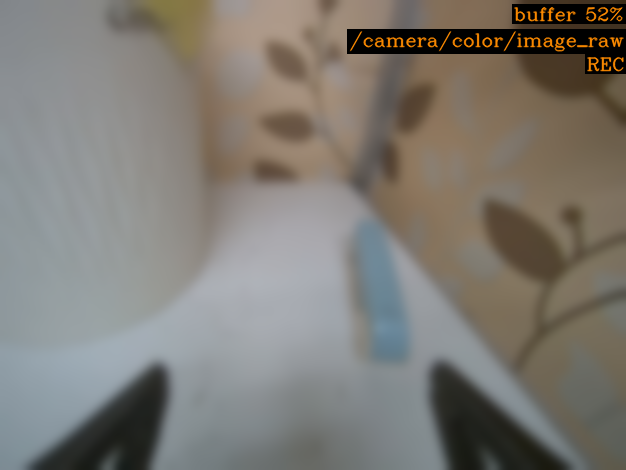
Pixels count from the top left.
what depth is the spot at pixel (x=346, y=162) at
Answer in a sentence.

From where the picture was taken, the spot at pixel (x=346, y=162) is about 23.2 inches away.

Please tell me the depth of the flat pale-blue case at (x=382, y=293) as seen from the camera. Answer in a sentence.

The flat pale-blue case at (x=382, y=293) lies at roughly 10.0 inches from the camera.

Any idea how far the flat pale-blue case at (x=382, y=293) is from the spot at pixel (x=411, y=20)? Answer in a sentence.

Measured in 3D, the distance from the flat pale-blue case at (x=382, y=293) to the spot at pixel (x=411, y=20) is 17.6 inches.

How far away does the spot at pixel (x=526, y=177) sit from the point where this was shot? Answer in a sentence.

The photo places the spot at pixel (x=526, y=177) at a depth of 12.3 inches.

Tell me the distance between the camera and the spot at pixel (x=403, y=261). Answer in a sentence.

The distance between the lens and the spot at pixel (x=403, y=261) is 15.0 inches.

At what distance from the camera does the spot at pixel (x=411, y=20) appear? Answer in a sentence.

From the viewpoint of this photo, the spot at pixel (x=411, y=20) is 17.5 inches away.

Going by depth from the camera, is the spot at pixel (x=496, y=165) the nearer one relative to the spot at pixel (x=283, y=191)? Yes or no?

Yes.

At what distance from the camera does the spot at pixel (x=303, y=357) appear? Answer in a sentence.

Seen from the camera, the spot at pixel (x=303, y=357) lies at a depth of 9.8 inches.

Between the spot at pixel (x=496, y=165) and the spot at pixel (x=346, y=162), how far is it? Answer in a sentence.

The distance from the spot at pixel (x=346, y=162) to the spot at pixel (x=496, y=165) is 11.9 inches.

